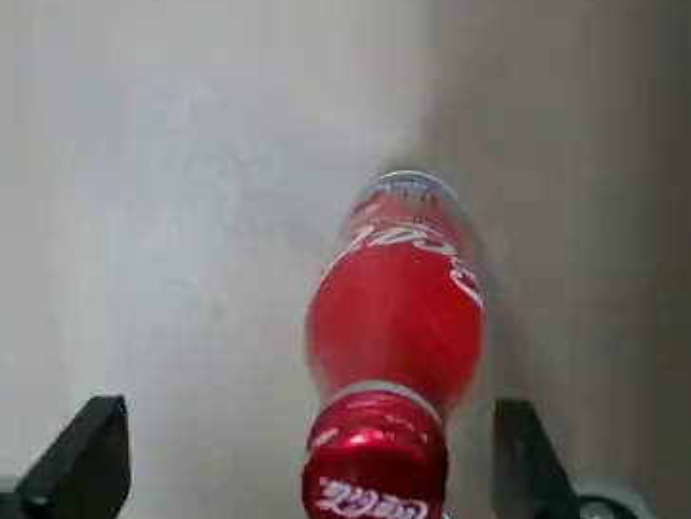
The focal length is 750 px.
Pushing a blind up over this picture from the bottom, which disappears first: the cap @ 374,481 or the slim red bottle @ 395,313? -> the cap
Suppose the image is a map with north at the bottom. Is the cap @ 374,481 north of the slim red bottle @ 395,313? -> yes
